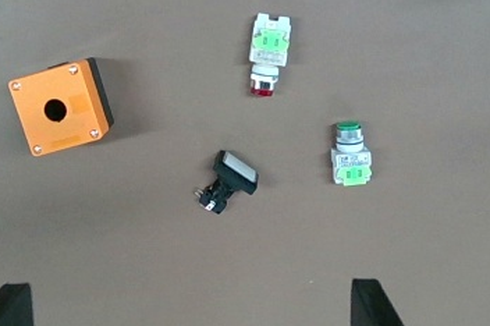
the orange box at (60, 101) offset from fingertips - 6 inches left, 1 inch up and 14 inches forward.
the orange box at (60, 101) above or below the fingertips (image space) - Above.
